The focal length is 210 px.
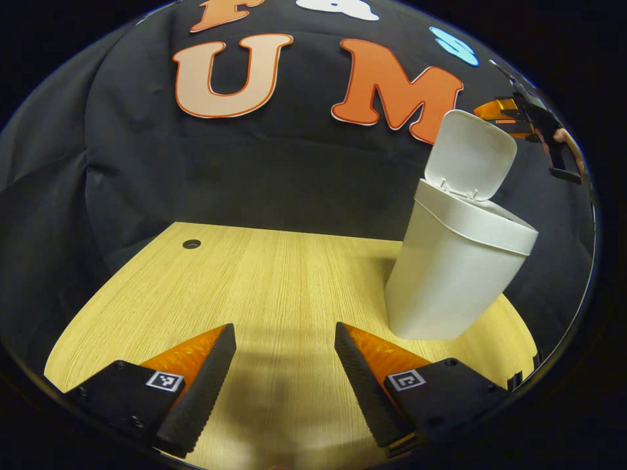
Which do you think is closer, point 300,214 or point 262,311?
point 262,311

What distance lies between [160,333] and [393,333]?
1.340 feet

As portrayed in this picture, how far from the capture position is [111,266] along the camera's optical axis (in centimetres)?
40.6

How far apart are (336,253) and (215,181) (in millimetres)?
381

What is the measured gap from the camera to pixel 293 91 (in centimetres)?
34.1

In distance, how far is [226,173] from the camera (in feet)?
1.521

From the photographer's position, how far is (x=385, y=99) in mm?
365

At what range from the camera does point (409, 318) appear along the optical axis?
0.972 ft

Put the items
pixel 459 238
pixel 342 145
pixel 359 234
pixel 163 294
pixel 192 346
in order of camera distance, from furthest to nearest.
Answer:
pixel 359 234 > pixel 342 145 > pixel 163 294 > pixel 459 238 > pixel 192 346

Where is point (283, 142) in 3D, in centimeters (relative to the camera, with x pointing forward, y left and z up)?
(42.8, 6.1, 23.8)

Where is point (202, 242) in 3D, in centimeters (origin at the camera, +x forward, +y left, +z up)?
(49.3, 29.1, -2.2)

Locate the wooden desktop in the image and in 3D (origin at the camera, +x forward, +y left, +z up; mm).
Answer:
[257, 286], at (392, 109, -118)

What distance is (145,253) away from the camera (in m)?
0.405

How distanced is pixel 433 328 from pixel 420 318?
0.044 m

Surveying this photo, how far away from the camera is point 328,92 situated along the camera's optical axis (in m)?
0.350

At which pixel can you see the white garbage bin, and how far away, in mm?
(452, 280), 235 mm

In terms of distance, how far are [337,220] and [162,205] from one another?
525mm

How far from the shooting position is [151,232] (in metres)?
0.509

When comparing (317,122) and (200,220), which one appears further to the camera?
(200,220)
